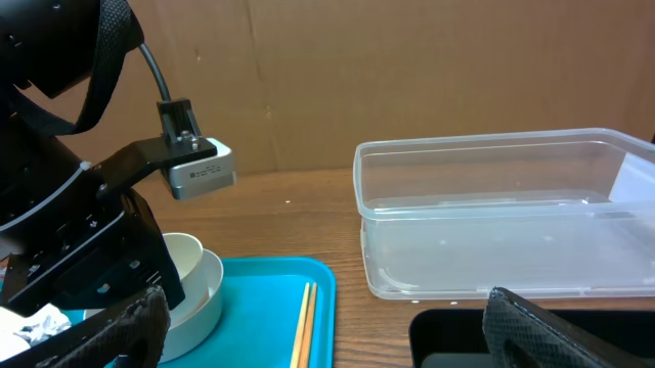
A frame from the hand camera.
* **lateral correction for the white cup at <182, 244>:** left
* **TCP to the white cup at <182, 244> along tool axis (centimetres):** 17.8
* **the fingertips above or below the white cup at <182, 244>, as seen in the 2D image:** below
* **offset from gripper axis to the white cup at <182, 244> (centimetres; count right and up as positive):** [-13.1, -10.6]
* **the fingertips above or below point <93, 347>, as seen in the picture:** above
